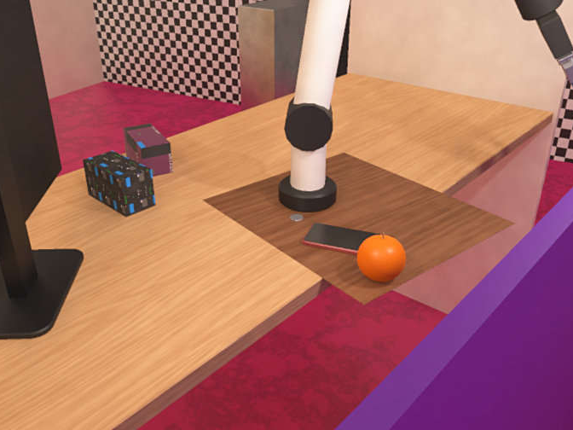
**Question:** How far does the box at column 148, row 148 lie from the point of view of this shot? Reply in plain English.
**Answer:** Seen from the camera, the box at column 148, row 148 lies at a depth of 47.6 in.

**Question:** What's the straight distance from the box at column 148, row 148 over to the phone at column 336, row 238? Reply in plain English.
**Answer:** A straight line from the box at column 148, row 148 to the phone at column 336, row 238 would be 18.1 in long.

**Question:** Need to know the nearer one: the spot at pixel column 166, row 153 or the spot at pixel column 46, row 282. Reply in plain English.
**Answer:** Of the spot at pixel column 166, row 153 and the spot at pixel column 46, row 282, the lower depth value goes to the spot at pixel column 46, row 282.

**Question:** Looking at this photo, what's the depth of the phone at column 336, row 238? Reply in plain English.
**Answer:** The camera sees the phone at column 336, row 238 at a depth of 39.3 in.

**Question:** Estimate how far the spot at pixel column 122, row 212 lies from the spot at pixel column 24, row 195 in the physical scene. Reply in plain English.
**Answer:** The estimated distance from the spot at pixel column 122, row 212 to the spot at pixel column 24, row 195 is 8.1 in.

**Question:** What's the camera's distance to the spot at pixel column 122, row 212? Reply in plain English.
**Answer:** From where the picture was taken, the spot at pixel column 122, row 212 is about 42.7 in away.

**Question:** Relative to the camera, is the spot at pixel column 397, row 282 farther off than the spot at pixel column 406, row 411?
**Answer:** Yes

